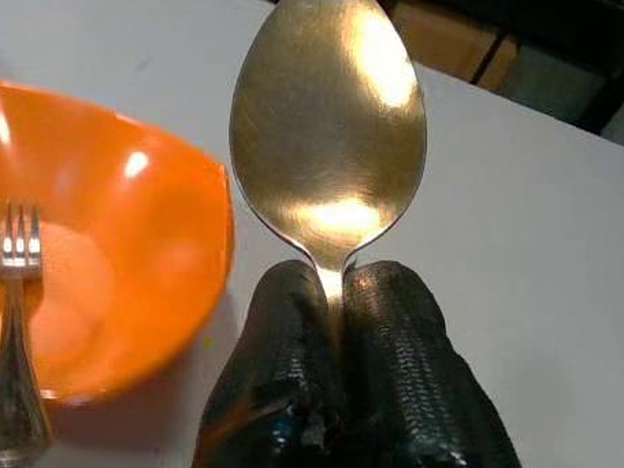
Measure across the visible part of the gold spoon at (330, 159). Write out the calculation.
Actual size ≈ 4.3 cm
Opposite edges: (231, 112), (411, 198)
Size in pixels = √((411 − 231)² + (198 − 112)²) = 199 px
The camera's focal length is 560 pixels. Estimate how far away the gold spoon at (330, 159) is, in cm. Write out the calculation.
Depth = focal length × actual size / size in pixels = 560 × 4.3 / 199 = 12.1 cm
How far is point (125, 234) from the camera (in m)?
0.292
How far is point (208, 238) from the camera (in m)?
0.269
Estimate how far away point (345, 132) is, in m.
0.118
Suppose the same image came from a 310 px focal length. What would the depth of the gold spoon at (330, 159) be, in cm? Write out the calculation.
Depth = focal length × actual size / size in pixels = 310 × 4.3 / 199 = 6.7 cm
